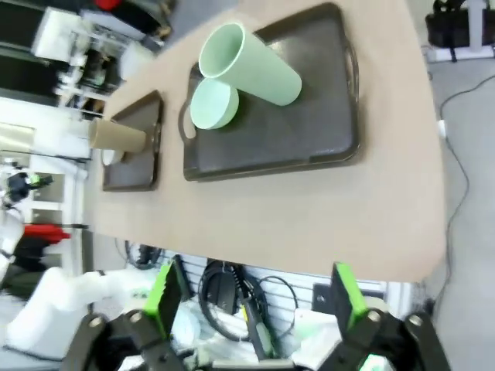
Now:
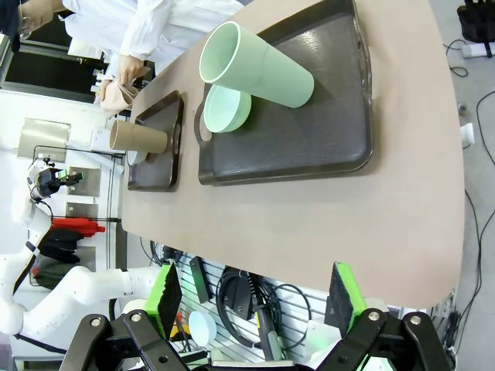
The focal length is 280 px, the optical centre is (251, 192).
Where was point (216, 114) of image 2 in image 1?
[204, 112]
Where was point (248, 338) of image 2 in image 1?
[234, 333]
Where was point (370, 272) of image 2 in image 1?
[362, 252]
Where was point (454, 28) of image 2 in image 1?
[422, 35]
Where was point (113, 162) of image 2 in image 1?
[77, 167]
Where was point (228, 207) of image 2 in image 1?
[215, 202]
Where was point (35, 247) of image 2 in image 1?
[11, 255]
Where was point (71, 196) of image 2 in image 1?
[36, 202]
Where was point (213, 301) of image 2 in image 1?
[194, 299]
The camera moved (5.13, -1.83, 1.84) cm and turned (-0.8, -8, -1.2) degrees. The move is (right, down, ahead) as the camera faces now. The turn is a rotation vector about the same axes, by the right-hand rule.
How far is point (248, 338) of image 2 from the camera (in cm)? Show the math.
Same point in image 1: (234, 333)
Lens distortion: too large to triangulate
Depth by eye ≈ 69.1 cm
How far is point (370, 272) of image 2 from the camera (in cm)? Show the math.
Same point in image 1: (362, 252)
Lens distortion: too large to triangulate
Depth by eye ≈ 32.4 cm
